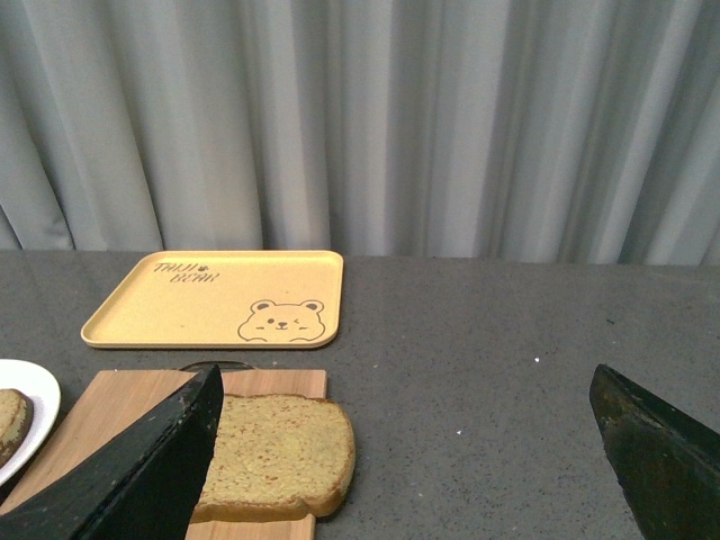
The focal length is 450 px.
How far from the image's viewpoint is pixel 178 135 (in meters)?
0.63

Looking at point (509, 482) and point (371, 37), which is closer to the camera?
point (509, 482)

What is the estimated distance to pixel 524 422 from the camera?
0.43 meters

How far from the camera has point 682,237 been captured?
0.67 meters

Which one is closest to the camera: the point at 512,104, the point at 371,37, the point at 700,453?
the point at 700,453

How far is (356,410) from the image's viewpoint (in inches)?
17.41

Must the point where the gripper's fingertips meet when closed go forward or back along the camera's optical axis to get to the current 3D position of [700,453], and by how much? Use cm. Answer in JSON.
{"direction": "back", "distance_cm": 2.9}

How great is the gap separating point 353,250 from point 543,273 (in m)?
0.30

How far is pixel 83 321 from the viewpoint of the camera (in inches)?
22.76

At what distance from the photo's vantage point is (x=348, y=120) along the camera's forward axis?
657 millimetres

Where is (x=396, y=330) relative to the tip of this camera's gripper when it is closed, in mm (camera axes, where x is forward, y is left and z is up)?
(452, -36, -45)

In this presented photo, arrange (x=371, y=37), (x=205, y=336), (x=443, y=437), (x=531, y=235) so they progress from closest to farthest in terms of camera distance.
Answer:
(x=443, y=437) < (x=205, y=336) < (x=371, y=37) < (x=531, y=235)

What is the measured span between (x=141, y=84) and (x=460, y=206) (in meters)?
0.49

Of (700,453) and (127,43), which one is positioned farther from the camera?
(127,43)

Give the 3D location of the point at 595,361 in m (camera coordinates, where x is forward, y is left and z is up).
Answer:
(0.502, -0.265, -0.097)

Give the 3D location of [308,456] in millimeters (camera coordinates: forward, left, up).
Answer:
(361, 42, -146)

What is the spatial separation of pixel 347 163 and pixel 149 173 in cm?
30.3

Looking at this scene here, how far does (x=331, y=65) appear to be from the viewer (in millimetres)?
622

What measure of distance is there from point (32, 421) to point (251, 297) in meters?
0.28

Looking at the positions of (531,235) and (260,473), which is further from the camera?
(531,235)

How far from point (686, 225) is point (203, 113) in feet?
2.35

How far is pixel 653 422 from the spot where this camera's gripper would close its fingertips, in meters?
0.05

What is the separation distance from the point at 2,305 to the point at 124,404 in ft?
1.09

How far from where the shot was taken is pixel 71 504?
0.06 metres

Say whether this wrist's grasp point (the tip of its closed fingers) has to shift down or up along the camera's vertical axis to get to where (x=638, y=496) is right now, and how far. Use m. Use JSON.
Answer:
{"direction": "down", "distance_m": 0.020}

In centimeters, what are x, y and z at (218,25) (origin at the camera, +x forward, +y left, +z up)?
(56.2, 17.9, 31.7)

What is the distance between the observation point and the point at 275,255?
2.341 ft
